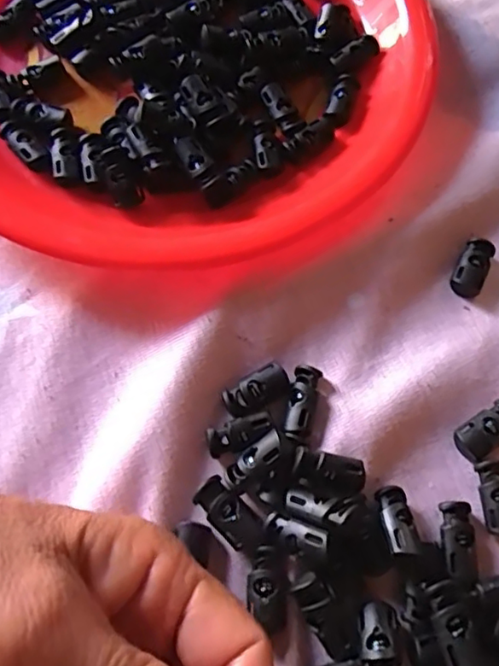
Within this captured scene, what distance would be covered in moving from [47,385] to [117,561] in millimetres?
88

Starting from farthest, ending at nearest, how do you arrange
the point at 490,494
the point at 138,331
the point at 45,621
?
the point at 138,331
the point at 490,494
the point at 45,621

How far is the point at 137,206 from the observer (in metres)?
0.267

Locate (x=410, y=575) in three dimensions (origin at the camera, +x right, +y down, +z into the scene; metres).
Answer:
(0.059, 0.087, 0.218)

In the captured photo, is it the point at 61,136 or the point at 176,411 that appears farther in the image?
the point at 61,136

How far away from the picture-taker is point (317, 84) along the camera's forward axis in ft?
0.941

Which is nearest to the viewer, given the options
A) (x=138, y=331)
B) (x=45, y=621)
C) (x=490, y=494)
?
(x=45, y=621)

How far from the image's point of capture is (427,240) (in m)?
0.258

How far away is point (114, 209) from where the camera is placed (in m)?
0.265

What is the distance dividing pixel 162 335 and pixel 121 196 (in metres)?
0.069

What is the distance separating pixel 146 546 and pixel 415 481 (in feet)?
0.360

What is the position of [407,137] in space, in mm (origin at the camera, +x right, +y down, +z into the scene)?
(73, -90, 253)

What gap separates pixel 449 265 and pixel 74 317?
0.169m

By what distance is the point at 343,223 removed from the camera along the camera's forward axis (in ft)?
0.821

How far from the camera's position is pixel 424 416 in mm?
240

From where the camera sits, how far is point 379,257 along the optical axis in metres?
0.254

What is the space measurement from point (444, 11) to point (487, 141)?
8.7 centimetres

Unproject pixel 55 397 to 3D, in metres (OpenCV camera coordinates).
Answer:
(-0.078, 0.025, 0.242)

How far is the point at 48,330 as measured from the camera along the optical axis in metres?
0.251

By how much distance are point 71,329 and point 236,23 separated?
17.7cm

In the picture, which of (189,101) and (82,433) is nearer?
(82,433)

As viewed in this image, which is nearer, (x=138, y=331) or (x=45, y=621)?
(x=45, y=621)

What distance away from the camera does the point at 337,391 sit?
243 mm
